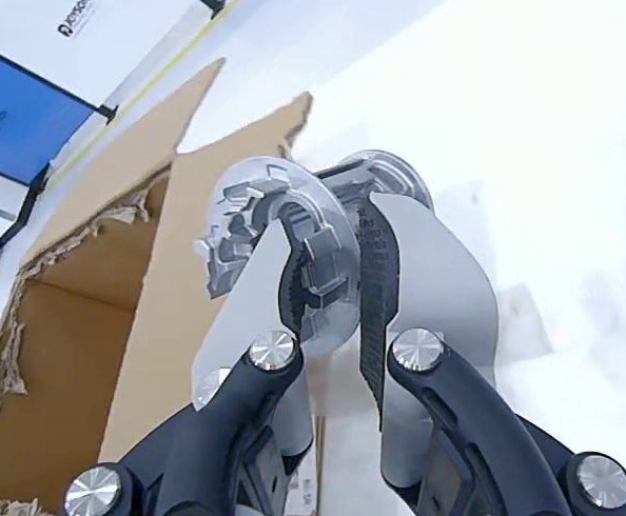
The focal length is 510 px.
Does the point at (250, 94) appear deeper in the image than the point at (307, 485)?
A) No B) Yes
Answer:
B) Yes
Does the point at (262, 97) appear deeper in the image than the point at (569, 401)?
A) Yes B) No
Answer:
A) Yes
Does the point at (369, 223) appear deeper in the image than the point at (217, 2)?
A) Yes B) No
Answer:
B) No
